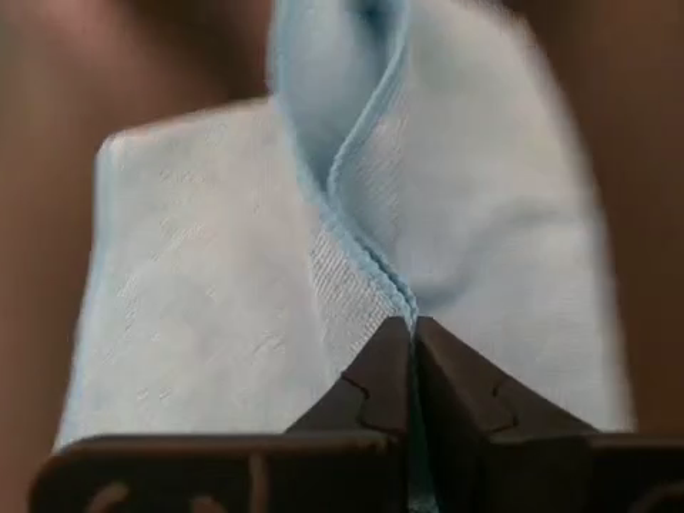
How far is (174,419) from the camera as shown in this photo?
0.159 metres

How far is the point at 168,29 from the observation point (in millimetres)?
278

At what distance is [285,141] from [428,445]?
149mm

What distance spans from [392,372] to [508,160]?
0.376 feet

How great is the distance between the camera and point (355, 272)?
0.154m

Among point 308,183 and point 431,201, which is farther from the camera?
point 308,183

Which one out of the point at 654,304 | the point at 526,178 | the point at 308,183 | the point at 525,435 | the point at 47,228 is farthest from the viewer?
the point at 47,228

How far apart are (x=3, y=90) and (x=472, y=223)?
30.3 cm

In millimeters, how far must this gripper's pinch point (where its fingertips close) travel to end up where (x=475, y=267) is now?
50

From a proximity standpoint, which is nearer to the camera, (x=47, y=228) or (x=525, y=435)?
(x=525, y=435)

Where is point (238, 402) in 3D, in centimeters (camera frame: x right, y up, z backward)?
(-3.4, -4.9, -15.6)

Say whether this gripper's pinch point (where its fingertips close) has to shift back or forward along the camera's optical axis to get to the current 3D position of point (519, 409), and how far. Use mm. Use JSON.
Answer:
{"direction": "back", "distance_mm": 47}

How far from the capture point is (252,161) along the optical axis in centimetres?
20.2

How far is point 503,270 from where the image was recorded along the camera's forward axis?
14.6cm

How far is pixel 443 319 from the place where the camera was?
0.143 metres

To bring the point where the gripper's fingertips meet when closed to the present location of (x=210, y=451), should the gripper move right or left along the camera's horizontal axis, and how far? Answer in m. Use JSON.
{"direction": "left", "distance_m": 0.026}

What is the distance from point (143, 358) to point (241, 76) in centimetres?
14.7

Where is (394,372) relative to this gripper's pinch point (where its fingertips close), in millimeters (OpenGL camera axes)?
(-8, 1, 33)

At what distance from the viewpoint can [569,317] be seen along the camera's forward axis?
0.449 feet

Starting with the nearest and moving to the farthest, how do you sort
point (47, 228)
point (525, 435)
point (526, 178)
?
point (525, 435) < point (526, 178) < point (47, 228)

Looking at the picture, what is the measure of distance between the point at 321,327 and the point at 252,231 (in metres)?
0.051

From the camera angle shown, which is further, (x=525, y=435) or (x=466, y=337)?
(x=466, y=337)

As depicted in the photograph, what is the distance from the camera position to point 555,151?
0.163 m

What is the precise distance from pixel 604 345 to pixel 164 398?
0.145 metres

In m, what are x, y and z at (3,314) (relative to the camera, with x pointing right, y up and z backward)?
(-0.146, -0.025, -0.206)

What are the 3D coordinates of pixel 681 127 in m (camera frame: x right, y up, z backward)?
(0.123, 0.047, -0.159)

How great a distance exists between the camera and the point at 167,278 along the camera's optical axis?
18.6 cm
